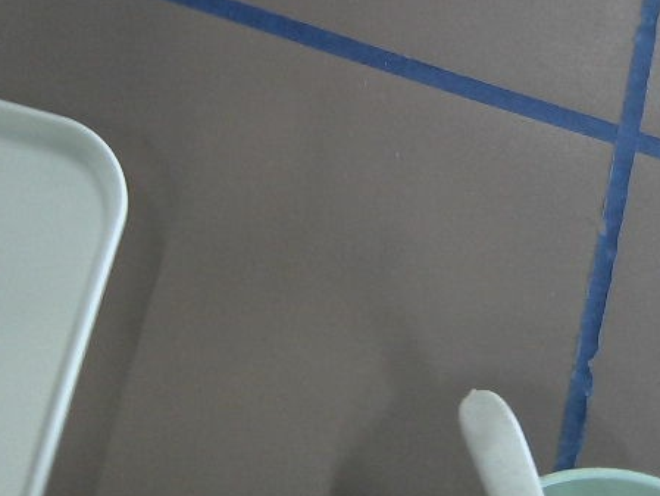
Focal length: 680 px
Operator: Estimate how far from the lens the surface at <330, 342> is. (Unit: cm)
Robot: approx. 29.3 cm
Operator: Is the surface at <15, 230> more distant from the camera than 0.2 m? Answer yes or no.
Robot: yes
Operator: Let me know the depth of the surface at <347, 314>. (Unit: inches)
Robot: approx. 11.6 in
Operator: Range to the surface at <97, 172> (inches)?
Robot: approx. 11.4 in
